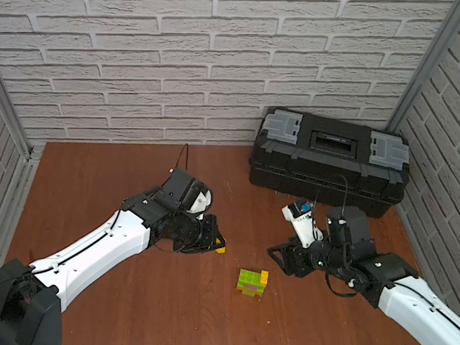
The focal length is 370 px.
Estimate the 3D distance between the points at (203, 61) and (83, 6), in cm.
33.5
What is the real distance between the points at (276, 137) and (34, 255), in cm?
73.1
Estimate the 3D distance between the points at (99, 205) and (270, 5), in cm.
70.7
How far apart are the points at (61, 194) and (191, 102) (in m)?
0.486
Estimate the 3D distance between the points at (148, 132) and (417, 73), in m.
0.798
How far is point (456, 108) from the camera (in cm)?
91.3
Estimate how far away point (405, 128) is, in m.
1.135
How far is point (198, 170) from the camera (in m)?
1.189
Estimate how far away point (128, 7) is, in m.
0.904
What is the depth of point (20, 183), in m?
1.187
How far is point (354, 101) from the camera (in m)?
1.129
